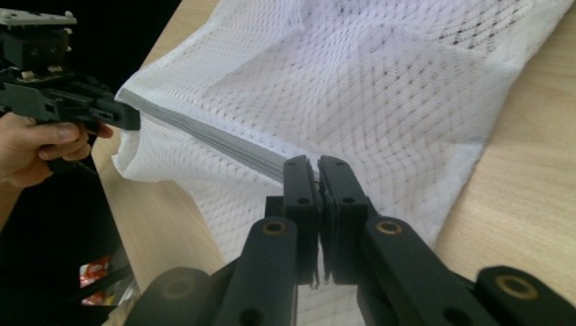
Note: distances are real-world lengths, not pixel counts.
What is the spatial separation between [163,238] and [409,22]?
0.276 m

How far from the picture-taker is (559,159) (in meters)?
0.118

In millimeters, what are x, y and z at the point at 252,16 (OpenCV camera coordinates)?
(-32, -130, 263)

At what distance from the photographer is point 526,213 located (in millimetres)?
119

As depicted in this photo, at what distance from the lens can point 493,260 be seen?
0.121 m

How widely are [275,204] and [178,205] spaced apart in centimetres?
23.6

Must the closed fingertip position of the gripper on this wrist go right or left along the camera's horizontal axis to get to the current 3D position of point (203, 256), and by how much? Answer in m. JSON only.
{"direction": "left", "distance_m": 0.080}

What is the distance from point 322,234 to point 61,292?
1827 millimetres

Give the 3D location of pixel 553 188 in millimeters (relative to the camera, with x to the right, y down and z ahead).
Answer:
(106, 10, 116)

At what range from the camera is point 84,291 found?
4.483 feet

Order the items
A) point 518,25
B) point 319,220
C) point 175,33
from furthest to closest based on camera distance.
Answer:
1. point 175,33
2. point 518,25
3. point 319,220

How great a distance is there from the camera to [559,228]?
0.112 meters

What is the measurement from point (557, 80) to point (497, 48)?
0.092 ft

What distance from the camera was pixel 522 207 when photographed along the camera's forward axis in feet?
0.396

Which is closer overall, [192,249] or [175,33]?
[192,249]

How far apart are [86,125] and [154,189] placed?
0.344ft

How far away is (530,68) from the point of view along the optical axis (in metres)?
0.135

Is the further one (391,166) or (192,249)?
(192,249)

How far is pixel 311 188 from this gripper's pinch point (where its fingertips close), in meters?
0.027

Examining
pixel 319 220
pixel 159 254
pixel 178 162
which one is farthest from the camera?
pixel 159 254

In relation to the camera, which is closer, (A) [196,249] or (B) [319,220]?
(B) [319,220]

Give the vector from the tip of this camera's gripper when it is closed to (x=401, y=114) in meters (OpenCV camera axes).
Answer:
(0.049, -0.031, 0.038)

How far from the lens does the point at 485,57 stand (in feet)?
0.437

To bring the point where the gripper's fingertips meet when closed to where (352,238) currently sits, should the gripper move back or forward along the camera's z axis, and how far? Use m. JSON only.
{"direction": "back", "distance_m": 0.037}

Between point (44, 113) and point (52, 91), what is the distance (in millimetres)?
18

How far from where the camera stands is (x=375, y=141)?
156 mm

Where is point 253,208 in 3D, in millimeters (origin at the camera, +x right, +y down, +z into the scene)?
(-22, 30, 193)
